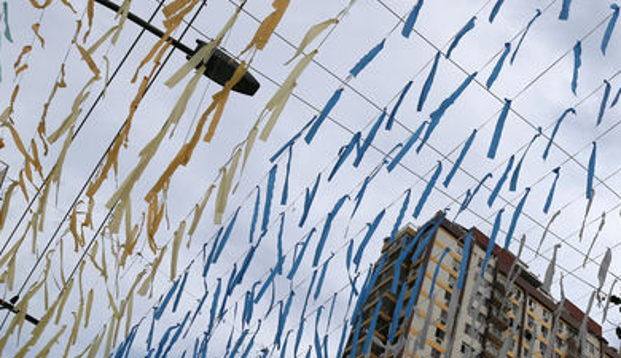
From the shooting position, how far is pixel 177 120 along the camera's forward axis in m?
4.63

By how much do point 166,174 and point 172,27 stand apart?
110 cm

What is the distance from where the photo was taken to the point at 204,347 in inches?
397

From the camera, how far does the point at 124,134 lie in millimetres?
5539

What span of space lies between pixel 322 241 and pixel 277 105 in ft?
10.6

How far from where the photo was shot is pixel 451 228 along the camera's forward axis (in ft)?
168

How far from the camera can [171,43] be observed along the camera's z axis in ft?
22.6

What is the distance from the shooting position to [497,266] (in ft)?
175

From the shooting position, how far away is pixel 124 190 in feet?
16.2

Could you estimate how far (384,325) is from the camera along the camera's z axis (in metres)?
45.3

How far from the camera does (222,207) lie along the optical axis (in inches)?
220

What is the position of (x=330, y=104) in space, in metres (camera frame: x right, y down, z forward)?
(0.20, -0.69, 6.34)

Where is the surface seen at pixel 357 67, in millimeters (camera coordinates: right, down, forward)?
(439, -999, 6148)

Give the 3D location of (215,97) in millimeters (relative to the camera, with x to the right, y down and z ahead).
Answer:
(-639, -568, 4927)
